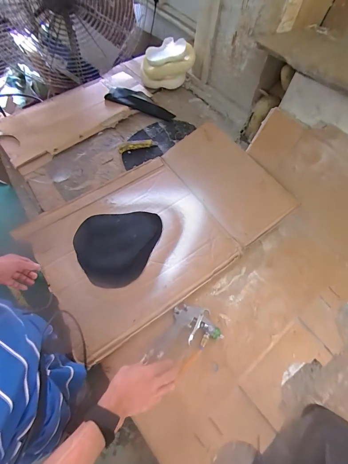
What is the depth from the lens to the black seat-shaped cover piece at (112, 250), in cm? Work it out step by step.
Edge pixels: (72, 239), (158, 239)
True span across the line of sight ≈ 26.5 cm
Span in pixels = 158 - 72 = 86 px
Focal length ≈ 250 px
Depth = focal length · true span / span in pixels = 250 · 26.5 / 86 = 77.0 cm
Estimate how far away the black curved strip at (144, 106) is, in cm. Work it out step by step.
Edge pixels: (108, 92), (175, 117)
True span across the line of sight ≈ 29.1 cm
Span in pixels = √((175 - 108)² + (117 - 92)²) = 72 px
Depth = focal length · true span / span in pixels = 250 · 29.1 / 72 = 101.0 cm
